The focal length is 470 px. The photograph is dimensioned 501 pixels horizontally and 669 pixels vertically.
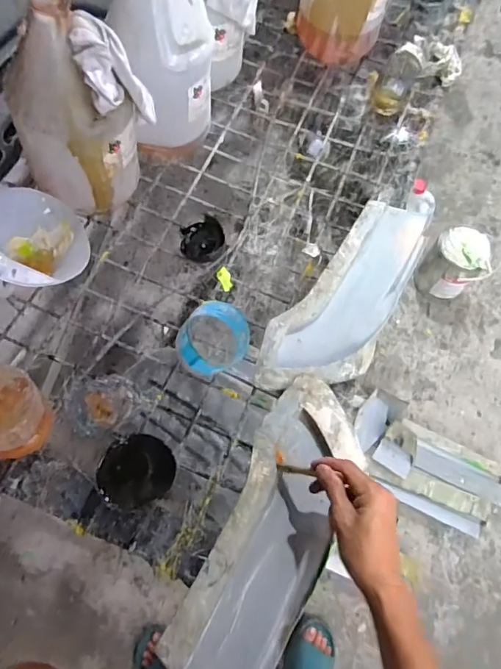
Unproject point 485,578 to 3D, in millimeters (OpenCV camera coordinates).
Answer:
(659, 686, 1306)

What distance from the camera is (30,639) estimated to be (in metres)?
1.204

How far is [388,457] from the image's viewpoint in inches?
52.39

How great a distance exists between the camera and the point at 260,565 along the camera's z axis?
20.40 inches

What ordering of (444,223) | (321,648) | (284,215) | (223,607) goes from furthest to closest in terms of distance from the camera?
(444,223) → (321,648) → (284,215) → (223,607)

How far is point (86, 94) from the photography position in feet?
1.830

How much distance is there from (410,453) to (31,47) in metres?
1.252

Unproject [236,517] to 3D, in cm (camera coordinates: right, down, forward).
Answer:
(-1.6, 20.9, 53.0)

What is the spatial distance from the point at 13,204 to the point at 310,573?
622 millimetres

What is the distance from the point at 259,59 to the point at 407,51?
0.279 m

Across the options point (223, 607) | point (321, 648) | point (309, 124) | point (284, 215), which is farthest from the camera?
point (321, 648)

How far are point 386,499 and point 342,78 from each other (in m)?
0.796

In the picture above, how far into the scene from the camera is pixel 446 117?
74.68 inches

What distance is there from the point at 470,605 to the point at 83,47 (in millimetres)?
1535

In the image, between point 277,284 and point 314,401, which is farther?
point 277,284

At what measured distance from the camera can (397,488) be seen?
4.343 feet

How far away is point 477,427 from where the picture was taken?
4.727 ft

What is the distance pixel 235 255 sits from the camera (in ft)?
2.412

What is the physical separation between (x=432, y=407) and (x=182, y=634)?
117.8 cm

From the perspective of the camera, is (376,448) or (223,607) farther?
(376,448)

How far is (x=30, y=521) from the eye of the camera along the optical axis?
131.3cm

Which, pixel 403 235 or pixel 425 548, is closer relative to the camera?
pixel 403 235

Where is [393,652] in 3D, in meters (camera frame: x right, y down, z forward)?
(0.117, 0.260, 0.380)
